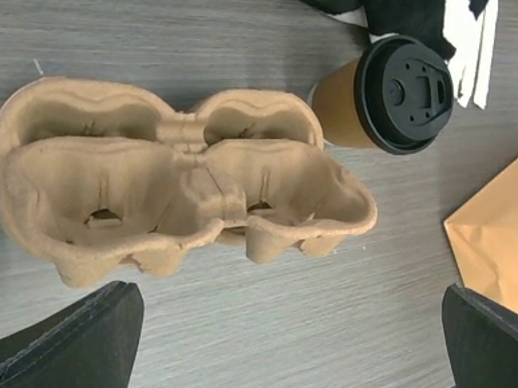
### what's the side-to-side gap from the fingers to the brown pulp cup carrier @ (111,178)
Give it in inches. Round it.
left by 4

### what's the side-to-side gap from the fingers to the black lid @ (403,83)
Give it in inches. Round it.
right by 3

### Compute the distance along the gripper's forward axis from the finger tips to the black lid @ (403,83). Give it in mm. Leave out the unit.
242

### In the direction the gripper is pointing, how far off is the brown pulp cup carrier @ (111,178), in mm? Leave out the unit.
138

